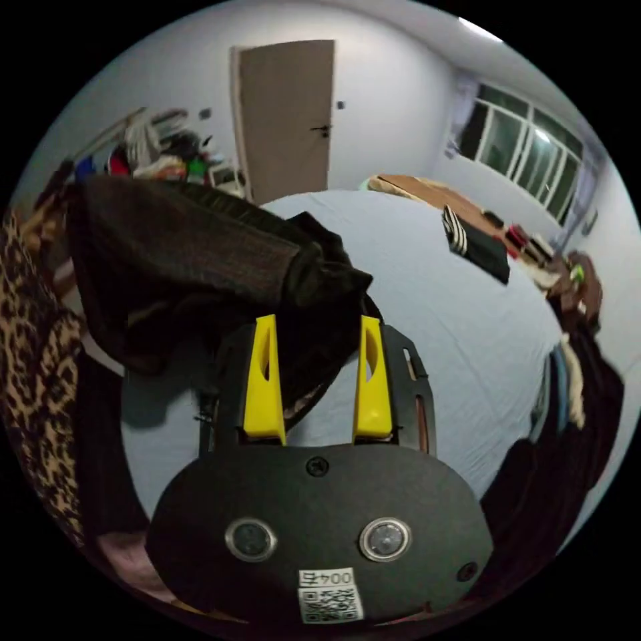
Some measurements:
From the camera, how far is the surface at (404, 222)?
527 millimetres
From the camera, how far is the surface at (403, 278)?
372 millimetres
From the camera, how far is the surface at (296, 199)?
578 millimetres
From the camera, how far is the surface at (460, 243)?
451 millimetres
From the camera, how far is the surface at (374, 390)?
74 millimetres
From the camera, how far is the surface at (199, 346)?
244 millimetres
